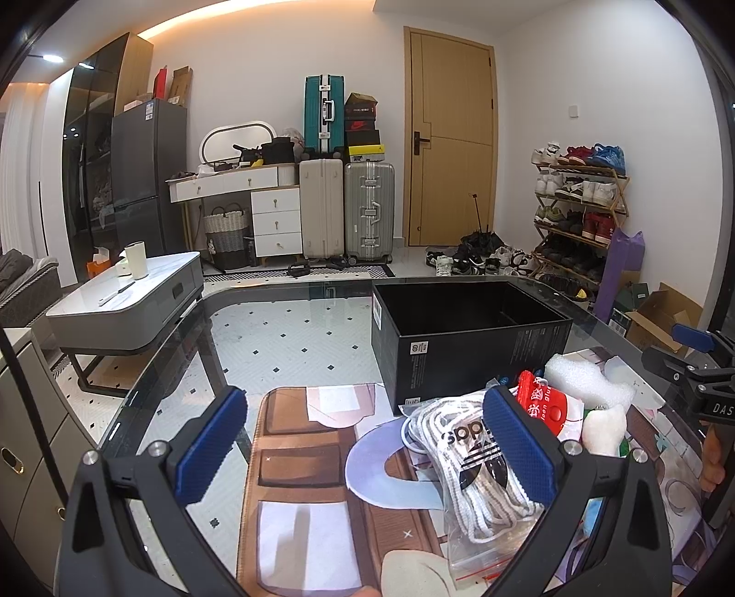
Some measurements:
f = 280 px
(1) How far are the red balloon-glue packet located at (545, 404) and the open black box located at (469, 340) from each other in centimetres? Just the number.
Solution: 7.6
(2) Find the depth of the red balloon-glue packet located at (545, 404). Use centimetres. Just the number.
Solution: 15.7
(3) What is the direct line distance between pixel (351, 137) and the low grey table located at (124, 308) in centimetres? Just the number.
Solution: 175.5
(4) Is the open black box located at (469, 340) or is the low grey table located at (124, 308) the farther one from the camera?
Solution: low grey table
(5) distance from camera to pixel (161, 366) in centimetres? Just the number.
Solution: 27.5
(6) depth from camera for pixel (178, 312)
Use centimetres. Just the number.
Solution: 87.3
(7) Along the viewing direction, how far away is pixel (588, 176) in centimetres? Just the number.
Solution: 118.7
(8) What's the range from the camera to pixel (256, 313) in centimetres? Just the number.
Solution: 43.4
